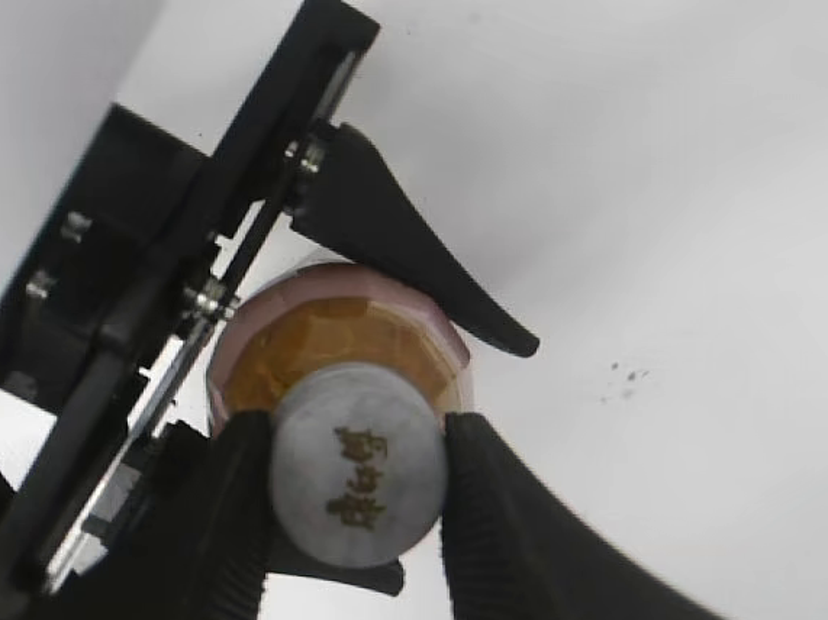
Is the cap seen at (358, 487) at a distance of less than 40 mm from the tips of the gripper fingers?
Yes
